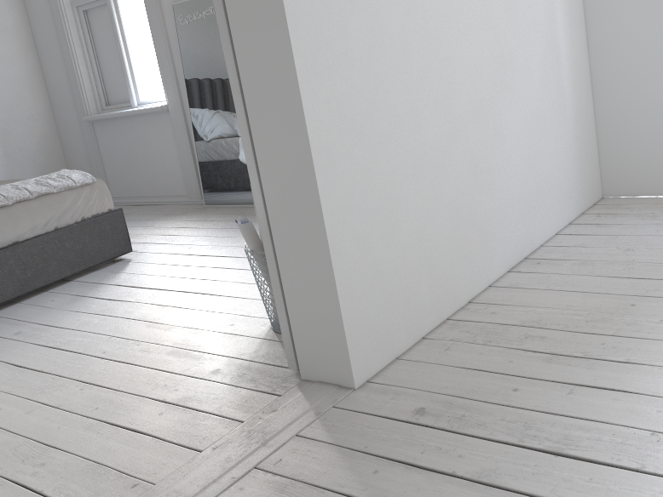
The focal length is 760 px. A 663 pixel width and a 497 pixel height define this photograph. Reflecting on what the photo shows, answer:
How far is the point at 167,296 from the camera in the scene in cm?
372

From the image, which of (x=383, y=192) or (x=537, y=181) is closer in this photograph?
(x=383, y=192)

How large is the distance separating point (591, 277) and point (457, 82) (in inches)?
36.2

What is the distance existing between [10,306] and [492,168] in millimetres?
2661

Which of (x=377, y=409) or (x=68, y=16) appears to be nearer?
(x=377, y=409)

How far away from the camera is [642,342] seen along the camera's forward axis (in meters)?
2.36

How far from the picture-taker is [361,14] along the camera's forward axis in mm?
2362

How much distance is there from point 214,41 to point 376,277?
3.45 m

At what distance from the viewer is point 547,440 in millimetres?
1930

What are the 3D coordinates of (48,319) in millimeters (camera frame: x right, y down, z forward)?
(-1398, 351, 3710)

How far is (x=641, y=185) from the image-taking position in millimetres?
3926

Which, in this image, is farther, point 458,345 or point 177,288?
point 177,288

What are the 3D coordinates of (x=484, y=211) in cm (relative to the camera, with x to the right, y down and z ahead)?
(61, -15, 303)

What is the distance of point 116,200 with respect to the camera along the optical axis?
676 cm

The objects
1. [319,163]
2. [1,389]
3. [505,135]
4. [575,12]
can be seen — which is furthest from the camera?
[575,12]

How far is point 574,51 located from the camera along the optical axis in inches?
147

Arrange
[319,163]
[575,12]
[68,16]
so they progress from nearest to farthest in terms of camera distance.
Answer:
[319,163]
[575,12]
[68,16]

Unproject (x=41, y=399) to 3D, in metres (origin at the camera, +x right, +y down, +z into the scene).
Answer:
(-1.06, 0.55, 2.76)

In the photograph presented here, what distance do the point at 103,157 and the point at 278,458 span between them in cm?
518

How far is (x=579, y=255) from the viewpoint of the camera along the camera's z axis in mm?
3228

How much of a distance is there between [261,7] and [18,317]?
7.98 ft

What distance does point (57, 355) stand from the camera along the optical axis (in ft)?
10.4

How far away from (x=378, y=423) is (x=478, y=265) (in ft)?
3.42
